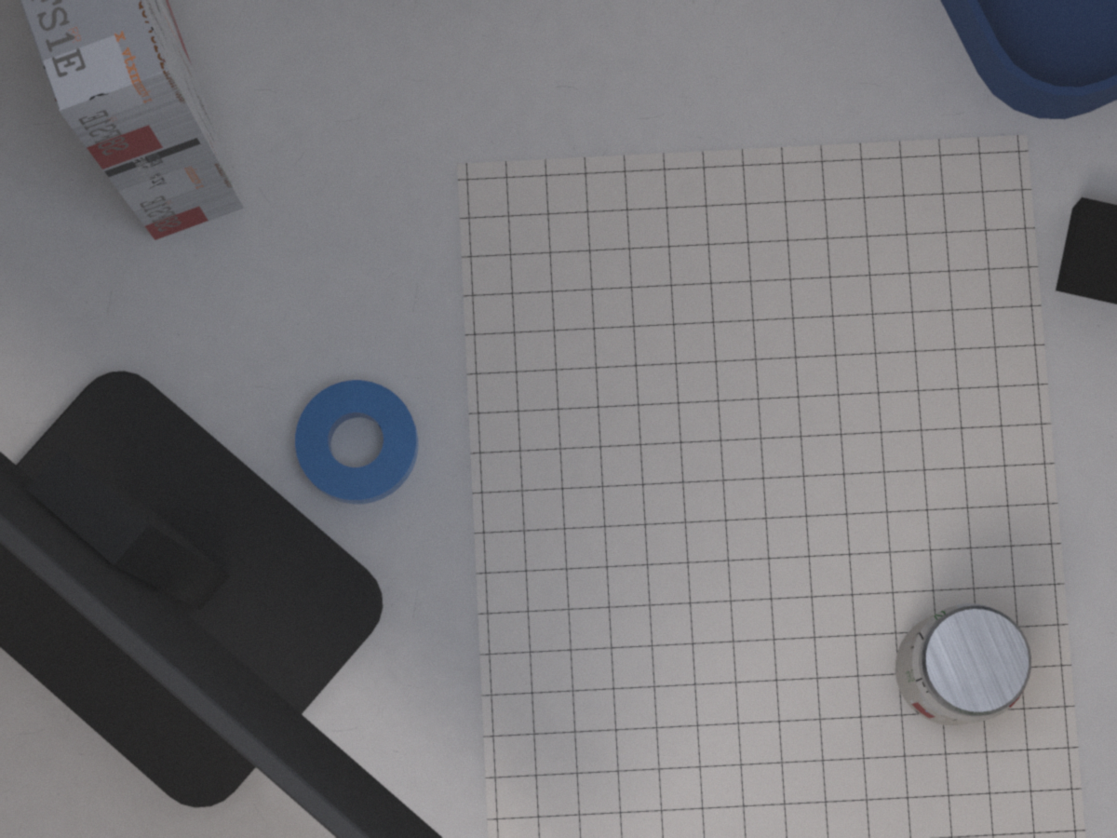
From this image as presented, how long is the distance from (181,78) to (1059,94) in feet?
1.642

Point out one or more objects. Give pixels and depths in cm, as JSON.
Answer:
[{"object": "jar", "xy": [963, 665], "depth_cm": 130.0}]

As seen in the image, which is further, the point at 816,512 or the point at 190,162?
the point at 816,512

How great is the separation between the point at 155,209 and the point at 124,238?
67 mm

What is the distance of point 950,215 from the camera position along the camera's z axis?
1.436 m

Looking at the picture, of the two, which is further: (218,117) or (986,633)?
(218,117)

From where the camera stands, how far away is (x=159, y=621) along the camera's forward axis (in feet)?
3.443

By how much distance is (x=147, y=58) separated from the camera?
1.169m

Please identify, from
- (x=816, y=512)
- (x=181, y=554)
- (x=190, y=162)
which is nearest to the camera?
(x=181, y=554)

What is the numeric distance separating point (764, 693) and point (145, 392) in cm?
39.7

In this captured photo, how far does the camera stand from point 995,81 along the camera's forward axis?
1.431 meters

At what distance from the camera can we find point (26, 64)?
1454mm

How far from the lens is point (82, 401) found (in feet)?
4.634

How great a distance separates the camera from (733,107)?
57.02 inches

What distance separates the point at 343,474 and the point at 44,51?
0.332 m

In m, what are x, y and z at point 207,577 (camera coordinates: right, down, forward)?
(-0.194, 0.087, 1.341)

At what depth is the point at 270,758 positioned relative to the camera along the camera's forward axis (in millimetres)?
883

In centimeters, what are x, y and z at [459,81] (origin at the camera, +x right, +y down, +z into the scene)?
(-5.9, -20.1, 145.1)
